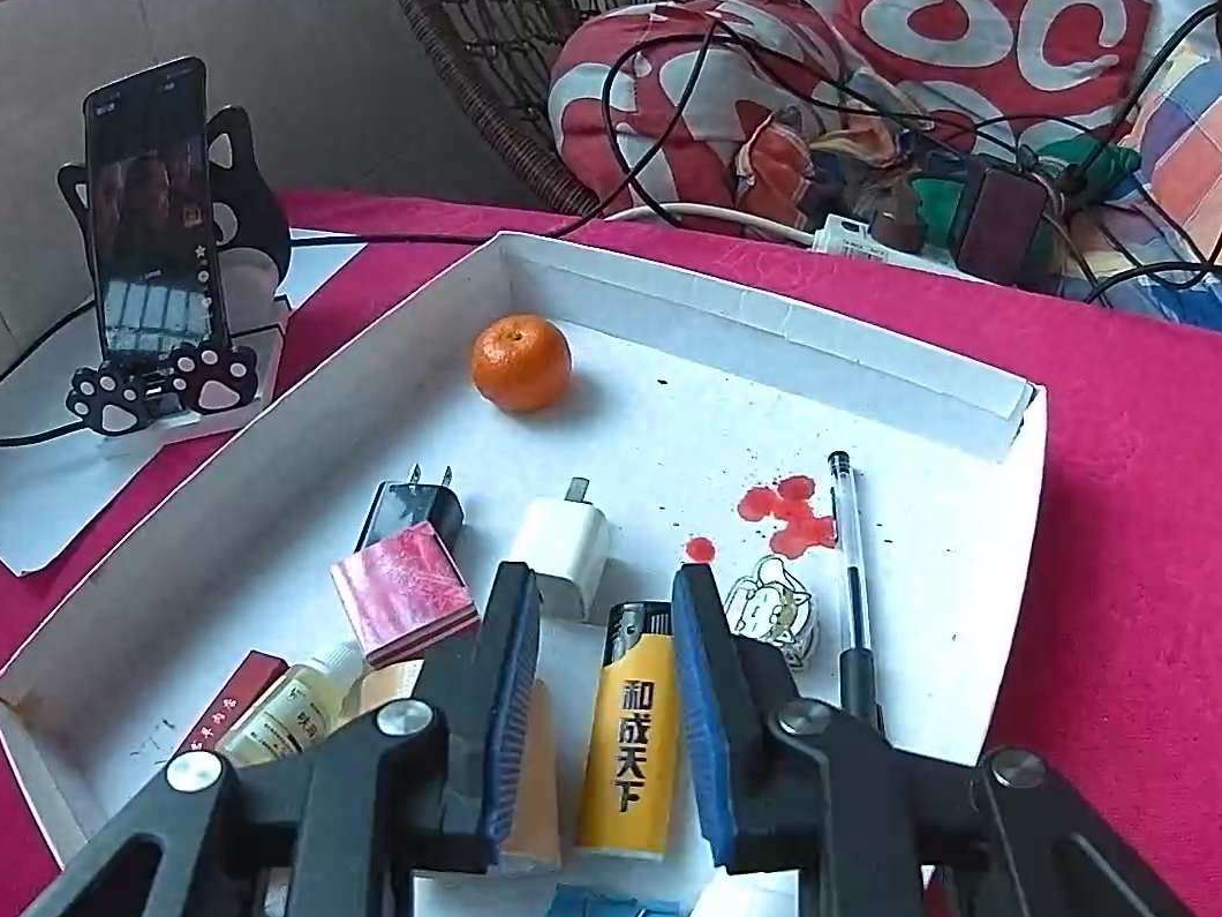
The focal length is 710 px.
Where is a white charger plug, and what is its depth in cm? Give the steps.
Location: (562, 541)
Edges: (516, 537), (605, 556)
Size in the image = √((605 − 516)² + (556 − 537)²) = 91 px
Real size ≈ 2.7 cm
Depth = focal length × real size ÷ size in the image = 710 × 2.7 ÷ 91 = 21.1 cm
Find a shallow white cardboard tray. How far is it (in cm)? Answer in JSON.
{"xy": [709, 390], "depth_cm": 29.3}
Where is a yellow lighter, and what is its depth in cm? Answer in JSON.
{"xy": [632, 765], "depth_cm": 16.3}
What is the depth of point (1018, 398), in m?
0.228
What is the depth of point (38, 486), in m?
0.276
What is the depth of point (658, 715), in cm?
17.4
